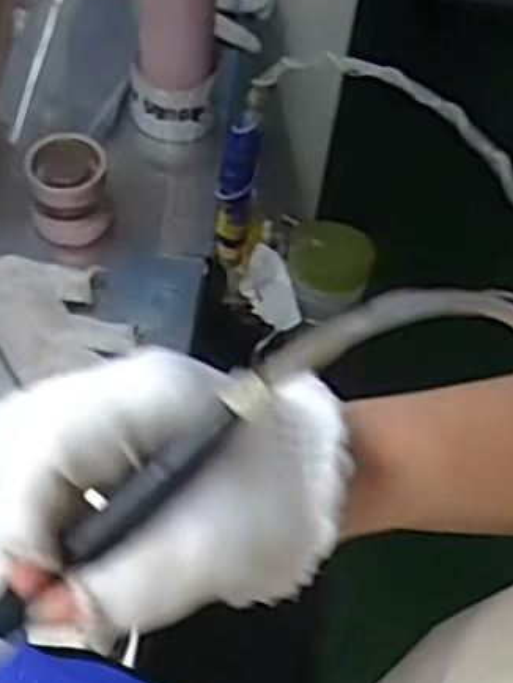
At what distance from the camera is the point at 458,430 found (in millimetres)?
337

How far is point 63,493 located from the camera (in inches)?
10.46

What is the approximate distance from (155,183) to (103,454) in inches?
26.61

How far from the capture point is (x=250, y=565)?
28.0 centimetres

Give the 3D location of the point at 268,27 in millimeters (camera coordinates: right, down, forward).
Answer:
(8, -337, 1109)

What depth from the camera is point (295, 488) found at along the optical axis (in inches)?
11.37

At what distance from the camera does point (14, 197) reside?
87.1cm

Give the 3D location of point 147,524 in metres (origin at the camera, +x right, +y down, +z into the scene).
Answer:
(-0.032, 0.054, 0.271)

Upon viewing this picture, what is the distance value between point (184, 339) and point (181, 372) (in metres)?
0.516

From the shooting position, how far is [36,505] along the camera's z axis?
0.261 metres

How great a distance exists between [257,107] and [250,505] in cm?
48.5

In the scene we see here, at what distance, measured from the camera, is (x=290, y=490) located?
0.288 m

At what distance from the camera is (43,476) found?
0.262m

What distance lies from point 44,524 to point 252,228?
581 millimetres

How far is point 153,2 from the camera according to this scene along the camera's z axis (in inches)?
32.44

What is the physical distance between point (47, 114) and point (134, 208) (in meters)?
0.131

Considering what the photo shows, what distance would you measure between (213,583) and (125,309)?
1.764 ft

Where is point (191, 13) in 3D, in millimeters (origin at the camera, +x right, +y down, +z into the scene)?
(-57, -263, 821)
